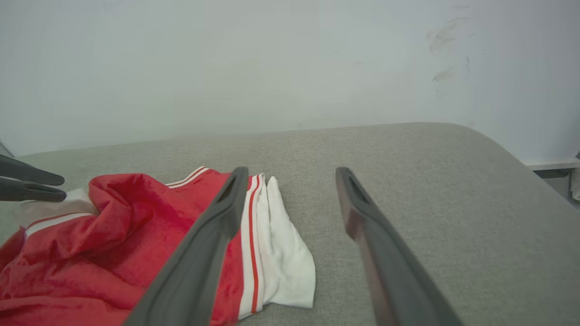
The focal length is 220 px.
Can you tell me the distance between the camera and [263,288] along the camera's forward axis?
186mm

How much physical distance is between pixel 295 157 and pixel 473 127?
0.561m

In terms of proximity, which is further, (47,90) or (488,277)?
(47,90)

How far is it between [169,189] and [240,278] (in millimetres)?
134

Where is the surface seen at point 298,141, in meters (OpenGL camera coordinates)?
(0.017, 0.031, -0.376)

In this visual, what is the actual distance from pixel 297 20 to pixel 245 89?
19.6 cm

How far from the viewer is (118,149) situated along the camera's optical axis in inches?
16.88

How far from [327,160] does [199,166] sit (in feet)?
0.635

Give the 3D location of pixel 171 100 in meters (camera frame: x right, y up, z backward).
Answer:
(-0.308, 0.157, -0.575)

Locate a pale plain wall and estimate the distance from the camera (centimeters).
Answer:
[272, 68], 51.8 centimeters

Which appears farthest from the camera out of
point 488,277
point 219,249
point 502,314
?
point 488,277

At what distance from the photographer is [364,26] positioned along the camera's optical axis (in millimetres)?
460

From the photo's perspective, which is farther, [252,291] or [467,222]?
[467,222]

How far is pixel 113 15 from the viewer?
0.462 metres

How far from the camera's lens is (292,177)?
0.966 ft

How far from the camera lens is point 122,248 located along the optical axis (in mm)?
217

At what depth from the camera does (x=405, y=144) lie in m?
0.341

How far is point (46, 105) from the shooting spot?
0.600 m
